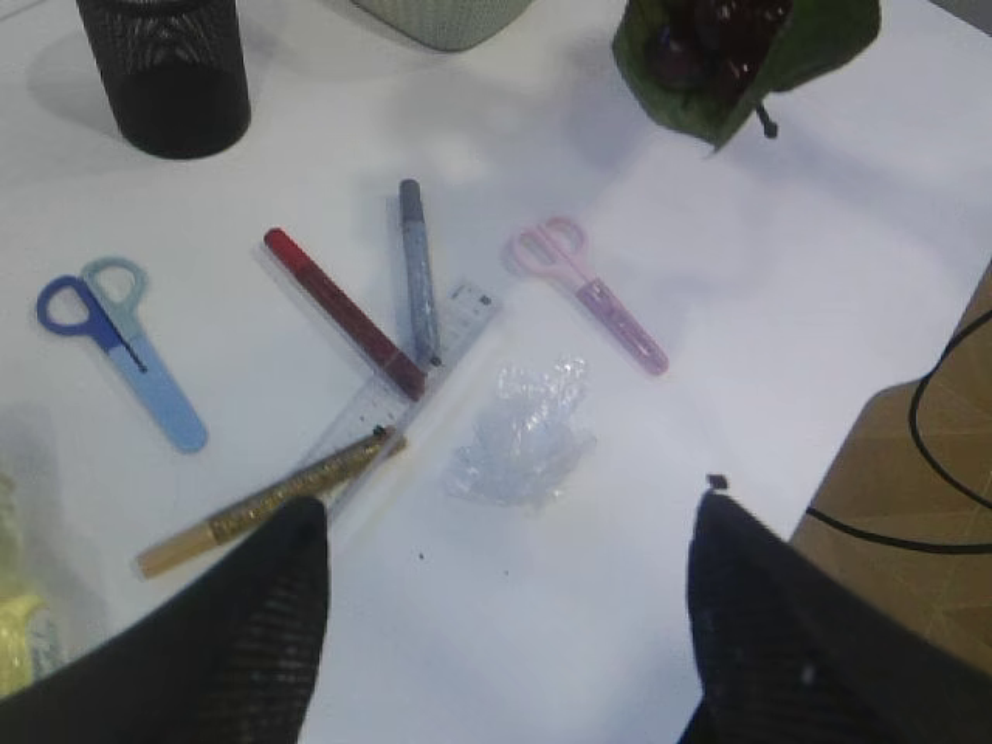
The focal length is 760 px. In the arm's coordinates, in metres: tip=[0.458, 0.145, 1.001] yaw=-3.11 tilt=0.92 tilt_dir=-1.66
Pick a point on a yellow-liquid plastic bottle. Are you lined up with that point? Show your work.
Yellow-liquid plastic bottle: pixel (28, 634)
Spot straight below the gripper: (411, 709)
Offset right in the picture ~ -0.144 m
Offset up in the picture ~ 0.018 m
Picture right, in the arm's axes = (cos(yaw), sin(yaw)) = (cos(-3.11), sin(-3.11)) = (-1.000, -0.032)
Picture up, in the arm's axes = (-sin(yaw), cos(yaw)) = (0.032, -1.000)
Move = offset right * picture right + offset up * picture up = -0.144 * (-1.000, -0.032) + 0.018 * (0.032, -1.000) = (0.145, -0.013) m
Goal = tip + move = (0.458, 0.145) + (0.145, -0.013) = (0.603, 0.132) m
Distance to move = sqrt(0.145**2 + (-0.013)**2) = 0.146 m
Lined up (within 0.02 m)? 0.146 >= 0.02, so no
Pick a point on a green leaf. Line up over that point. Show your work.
Green leaf: pixel (825, 31)
Spot straight below the gripper: (411, 709)
Offset right in the picture ~ 0.107 m
Offset up in the picture ~ 0.180 m
Picture right, in the arm's axes = (cos(yaw), sin(yaw)) = (cos(-3.11), sin(-3.11)) = (-1.000, -0.032)
Picture up, in the arm's axes = (-sin(yaw), cos(yaw)) = (0.032, -1.000)
Move = offset right * picture right + offset up * picture up = 0.107 * (-1.000, -0.032) + 0.180 * (0.032, -1.000) = (-0.101, -0.183) m
Goal = tip + move = (0.458, 0.145) + (-0.101, -0.183) = (0.357, -0.038) m
Distance to move = sqrt((-0.101)**2 + (-0.183)**2) = 0.209 m
Lined up to begin with (within 0.02 m)? 0.209 >= 0.02, so no
